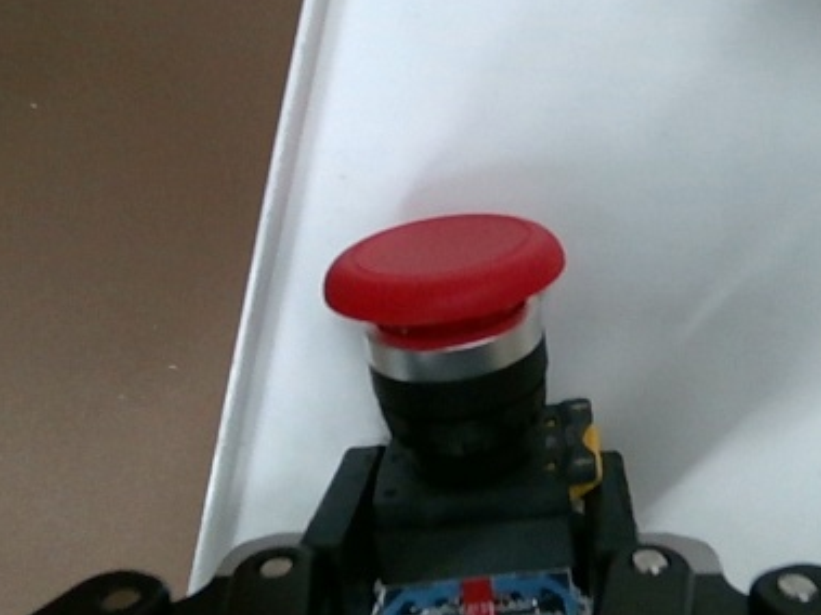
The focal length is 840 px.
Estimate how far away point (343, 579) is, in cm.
12.5
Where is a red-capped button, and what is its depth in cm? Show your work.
Position in the image: (449, 278)
Opposite edges: (331, 307), (563, 253)
Span in pixels = √((563 − 331)² + (307 − 253)²) = 238 px
True span ≈ 3.8 cm
Distance from the camera = focal length × true span / span in pixels = 840 × 3.8 / 238 = 13.4 cm
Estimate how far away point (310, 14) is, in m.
0.14
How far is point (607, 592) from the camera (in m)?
0.11
